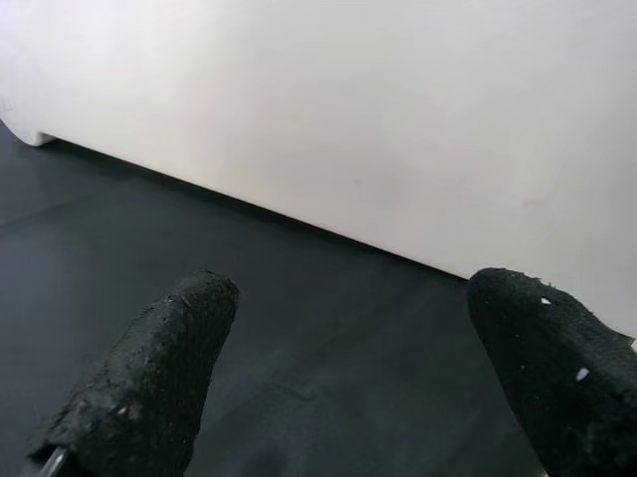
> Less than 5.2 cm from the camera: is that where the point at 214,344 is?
No
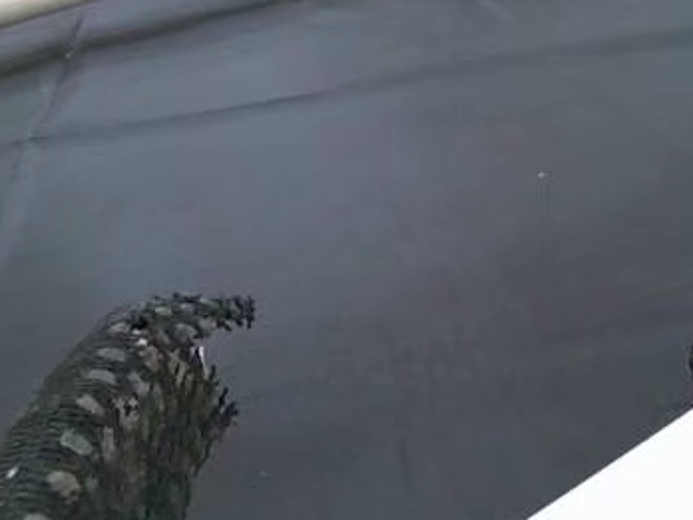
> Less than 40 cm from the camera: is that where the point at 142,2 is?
No
